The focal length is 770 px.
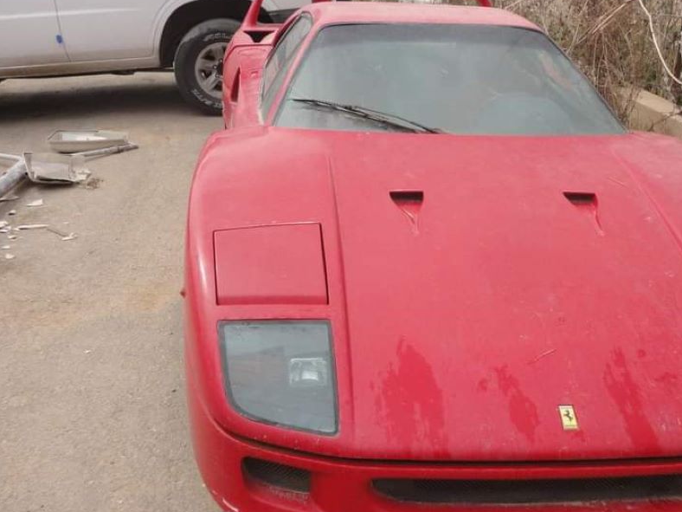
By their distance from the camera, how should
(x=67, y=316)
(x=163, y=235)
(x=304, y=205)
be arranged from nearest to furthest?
(x=304, y=205) < (x=67, y=316) < (x=163, y=235)

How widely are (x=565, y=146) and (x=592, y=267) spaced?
0.73 metres

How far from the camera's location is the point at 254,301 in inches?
75.2

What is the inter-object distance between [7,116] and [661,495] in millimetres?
6297

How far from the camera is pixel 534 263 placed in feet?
6.70

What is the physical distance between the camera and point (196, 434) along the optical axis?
6.37ft

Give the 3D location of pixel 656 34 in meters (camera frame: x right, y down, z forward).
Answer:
(2.07, -1.45, 5.00)

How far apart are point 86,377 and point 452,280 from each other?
5.00 feet

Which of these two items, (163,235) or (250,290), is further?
(163,235)

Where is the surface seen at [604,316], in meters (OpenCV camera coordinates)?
(0.65, 0.15, 1.91)

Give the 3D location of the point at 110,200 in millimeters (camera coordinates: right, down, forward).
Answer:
(-1363, -328, 4577)

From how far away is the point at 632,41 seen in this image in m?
5.22

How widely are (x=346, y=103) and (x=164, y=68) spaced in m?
4.04

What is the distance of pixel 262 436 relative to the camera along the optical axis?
1.73m

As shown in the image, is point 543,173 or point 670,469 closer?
point 670,469

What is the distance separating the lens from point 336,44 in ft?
9.74

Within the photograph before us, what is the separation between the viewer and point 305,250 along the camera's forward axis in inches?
79.7

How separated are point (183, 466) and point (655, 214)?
62.7 inches

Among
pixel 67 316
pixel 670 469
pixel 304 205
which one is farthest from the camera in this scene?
pixel 67 316

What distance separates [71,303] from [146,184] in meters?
1.63

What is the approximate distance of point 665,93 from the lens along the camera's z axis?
5.04 meters

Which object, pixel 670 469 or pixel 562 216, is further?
pixel 562 216

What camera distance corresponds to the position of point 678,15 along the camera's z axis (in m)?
4.85
